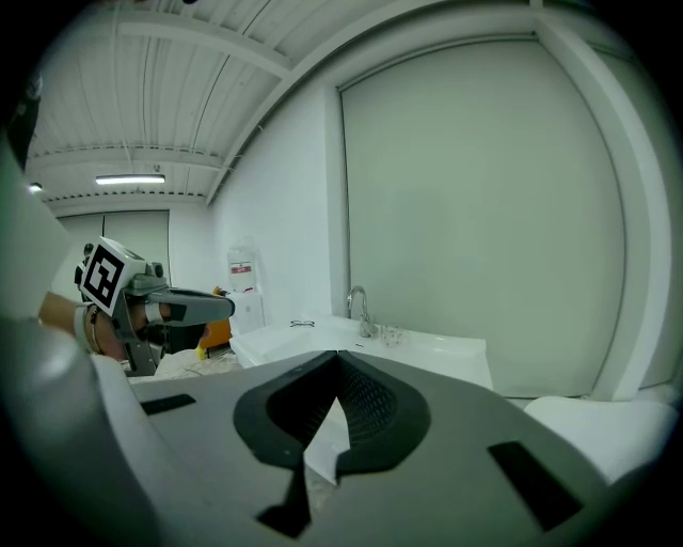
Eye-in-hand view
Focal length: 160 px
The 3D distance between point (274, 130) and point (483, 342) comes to 88.3 inches.
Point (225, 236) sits 90.6 inches from the camera.
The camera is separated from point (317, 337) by 33.0 inches.
